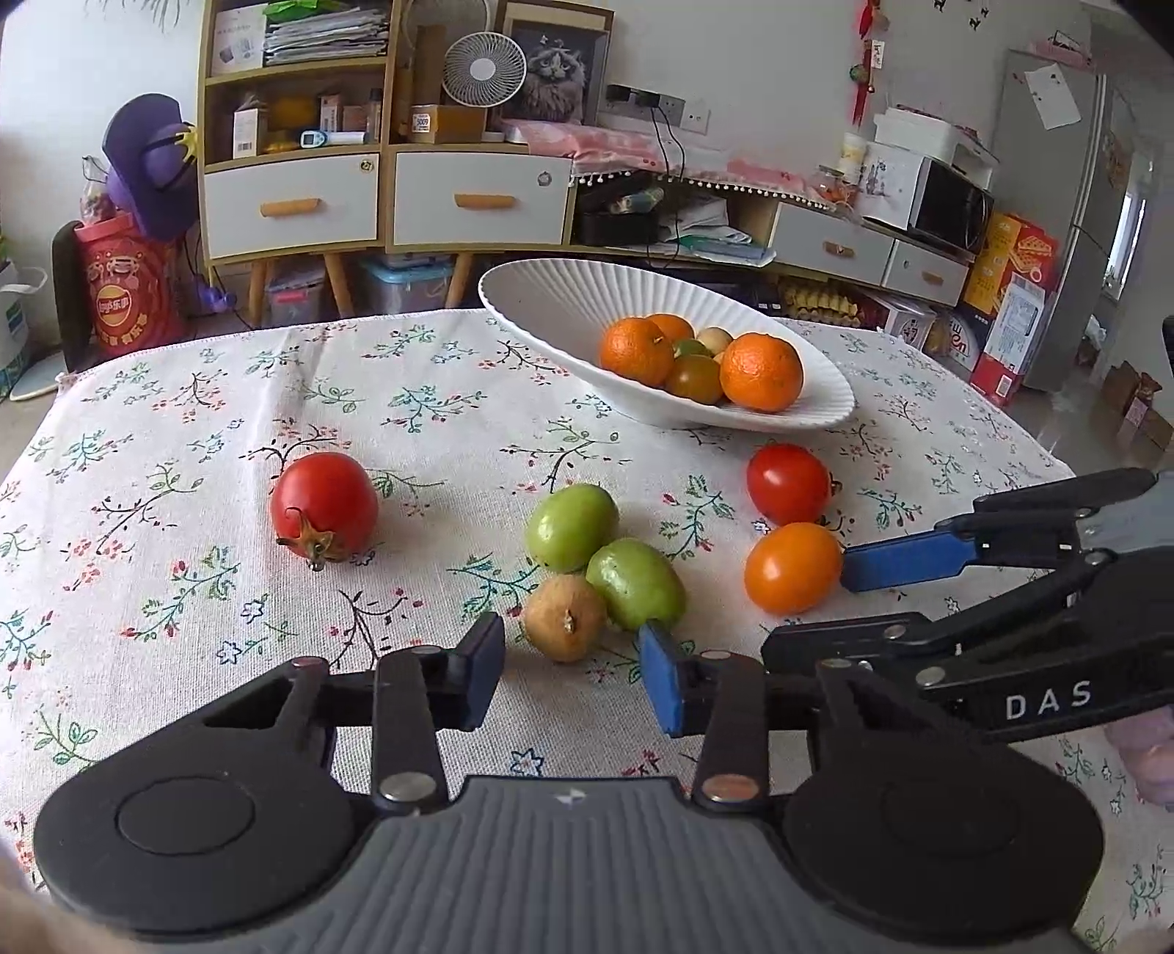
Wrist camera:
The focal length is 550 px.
In real life, the bigger of the red tomato at (323, 505) and the small brown fruit at (564, 614) is the red tomato.
the depth move for the white ribbed bowl at (560, 306) to reach the small brown fruit at (564, 614), relative to the camera, is closer
With the orange tomato at (792, 568) as the reference, the white ribbed bowl at (560, 306) lies to the left in the picture.
